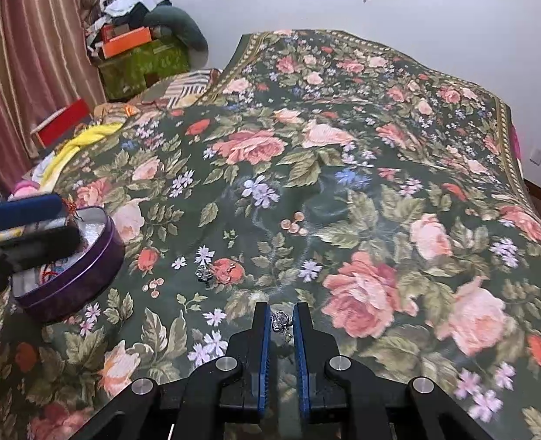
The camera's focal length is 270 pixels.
Which lies at the greater depth: the spot at (474, 385) or the spot at (373, 263)?
The spot at (373, 263)
For this image, is the camera closer to the spot at (491, 135) or not, when compared with the spot at (249, 277)? Answer yes or no.
No
Work out which of the spot at (337, 57) and the spot at (65, 342) is closer to the camera.
The spot at (65, 342)
Find the depth of the spot at (313, 320).
0.148 m
